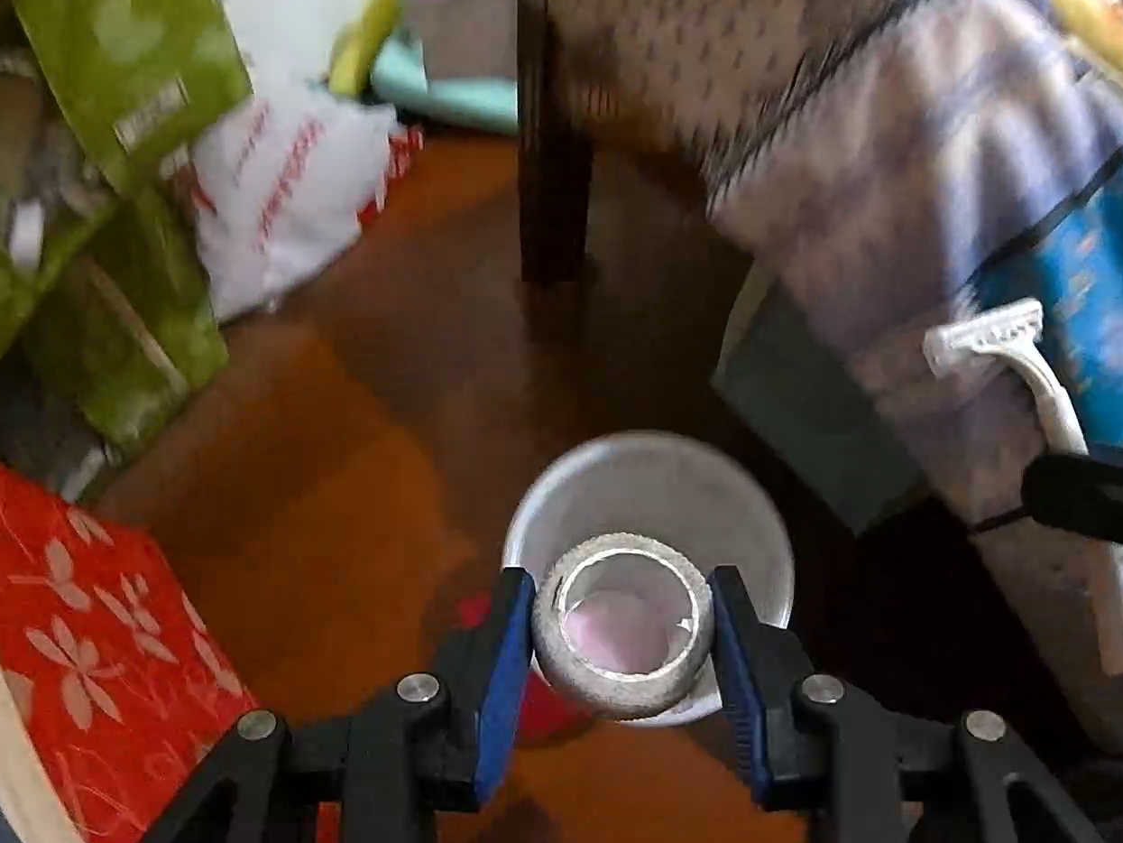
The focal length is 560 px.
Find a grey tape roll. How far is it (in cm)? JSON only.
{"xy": [612, 696], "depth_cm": 9.6}
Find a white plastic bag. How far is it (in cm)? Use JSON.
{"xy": [297, 166], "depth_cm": 49.1}
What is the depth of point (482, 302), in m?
0.614
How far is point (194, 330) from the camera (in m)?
0.477
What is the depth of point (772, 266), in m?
0.251
